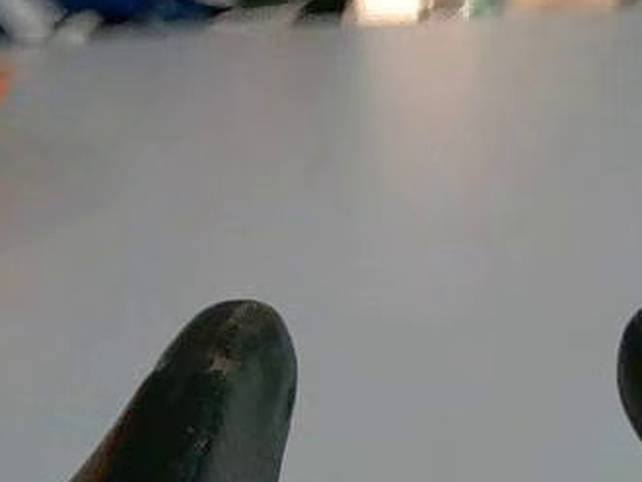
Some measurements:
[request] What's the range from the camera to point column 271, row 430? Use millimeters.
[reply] 94 mm
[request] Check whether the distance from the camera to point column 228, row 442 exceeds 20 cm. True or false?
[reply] false
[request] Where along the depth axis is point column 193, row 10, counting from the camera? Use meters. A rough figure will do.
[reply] 0.93 m
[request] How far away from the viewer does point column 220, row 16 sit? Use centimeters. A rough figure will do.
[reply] 92 cm
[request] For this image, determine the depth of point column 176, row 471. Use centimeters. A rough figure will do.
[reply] 7 cm
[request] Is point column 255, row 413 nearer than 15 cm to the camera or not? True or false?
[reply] true
